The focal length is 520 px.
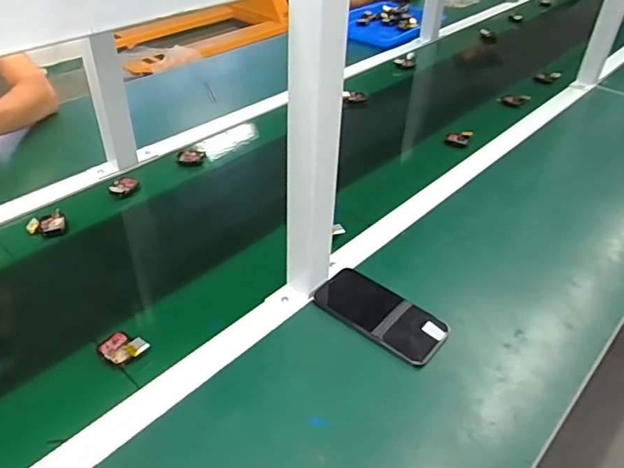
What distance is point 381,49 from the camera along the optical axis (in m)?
1.31

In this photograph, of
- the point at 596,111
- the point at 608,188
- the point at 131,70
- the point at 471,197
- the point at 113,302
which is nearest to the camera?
the point at 471,197

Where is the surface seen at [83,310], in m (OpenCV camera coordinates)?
(-0.535, 0.179, 1.198)

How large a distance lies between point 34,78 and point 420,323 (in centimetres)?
83.5

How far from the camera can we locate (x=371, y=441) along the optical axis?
501 mm

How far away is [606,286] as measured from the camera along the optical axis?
0.69 meters

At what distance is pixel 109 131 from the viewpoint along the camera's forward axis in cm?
81.8

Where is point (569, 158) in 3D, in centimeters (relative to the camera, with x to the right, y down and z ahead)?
(50.8, -14.9, 103.9)

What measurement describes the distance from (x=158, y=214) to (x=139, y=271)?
0.439 ft

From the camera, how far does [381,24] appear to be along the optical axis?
4.667 feet

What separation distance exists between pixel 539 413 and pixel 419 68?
1056 mm

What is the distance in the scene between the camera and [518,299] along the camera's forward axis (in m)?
0.66

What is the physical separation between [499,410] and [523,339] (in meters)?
0.10

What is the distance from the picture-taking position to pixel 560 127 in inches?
42.28

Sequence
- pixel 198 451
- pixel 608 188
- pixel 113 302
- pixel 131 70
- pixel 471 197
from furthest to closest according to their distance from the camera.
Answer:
1. pixel 131 70
2. pixel 113 302
3. pixel 608 188
4. pixel 471 197
5. pixel 198 451

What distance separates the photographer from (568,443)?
3.905 ft

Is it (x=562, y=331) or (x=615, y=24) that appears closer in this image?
(x=562, y=331)

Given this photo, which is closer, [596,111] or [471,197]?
[471,197]

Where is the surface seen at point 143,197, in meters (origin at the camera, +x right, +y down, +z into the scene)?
(-0.302, -0.065, 0.922)

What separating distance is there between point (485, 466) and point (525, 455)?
0.130 feet

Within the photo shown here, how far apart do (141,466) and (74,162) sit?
2.081ft

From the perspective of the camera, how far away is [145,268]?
1.01 meters
